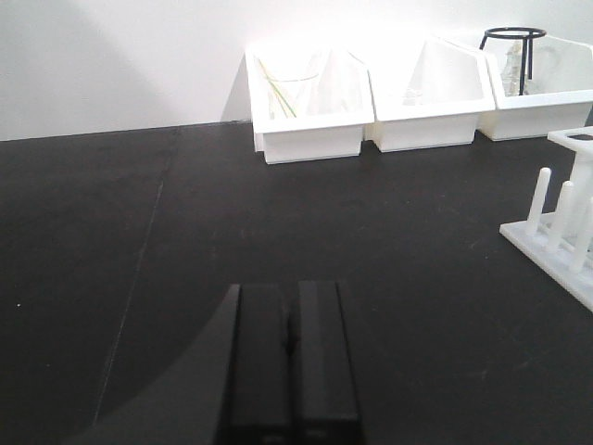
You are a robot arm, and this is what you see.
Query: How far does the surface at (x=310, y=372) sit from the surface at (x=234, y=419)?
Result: 1.5 centimeters
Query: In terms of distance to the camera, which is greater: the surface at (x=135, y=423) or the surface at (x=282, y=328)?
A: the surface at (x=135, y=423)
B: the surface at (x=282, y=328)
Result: B
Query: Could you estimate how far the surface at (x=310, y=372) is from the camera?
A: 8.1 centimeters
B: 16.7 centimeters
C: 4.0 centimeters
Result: A
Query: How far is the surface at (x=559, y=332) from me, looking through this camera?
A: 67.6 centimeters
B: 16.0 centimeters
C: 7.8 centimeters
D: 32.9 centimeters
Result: D
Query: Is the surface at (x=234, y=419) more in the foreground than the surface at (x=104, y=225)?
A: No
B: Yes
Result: B
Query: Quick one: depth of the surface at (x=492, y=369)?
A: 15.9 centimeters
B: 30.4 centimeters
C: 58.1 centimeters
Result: B
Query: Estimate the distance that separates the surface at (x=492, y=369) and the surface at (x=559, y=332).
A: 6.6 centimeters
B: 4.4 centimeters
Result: A
